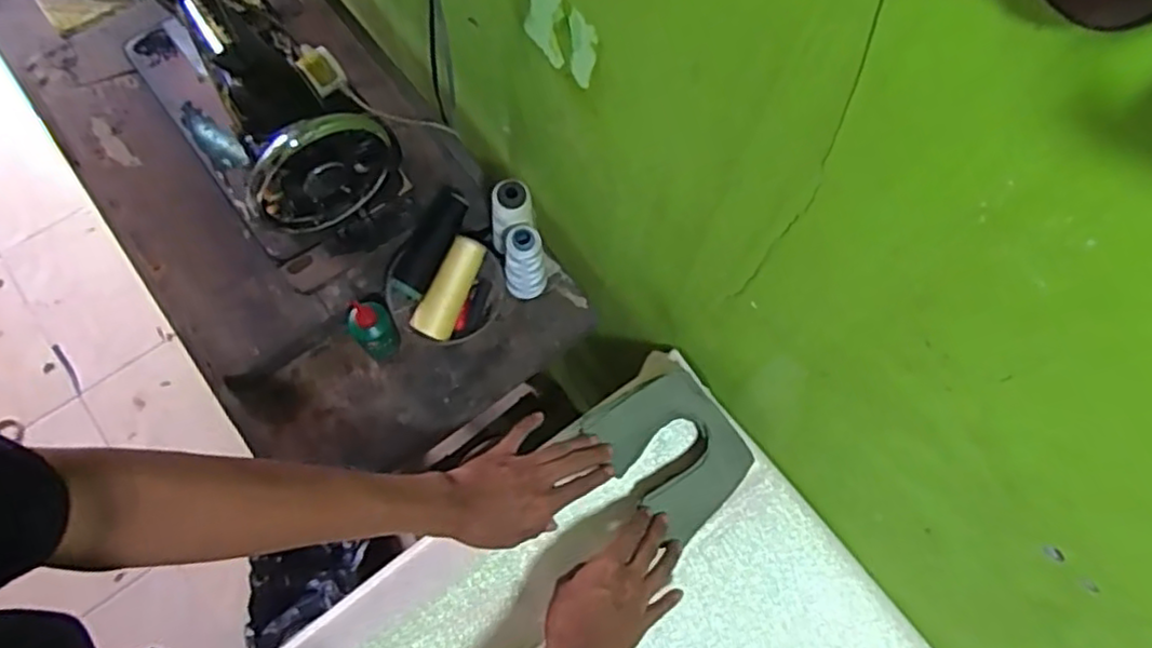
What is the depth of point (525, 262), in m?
0.759
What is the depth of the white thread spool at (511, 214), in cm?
78.3
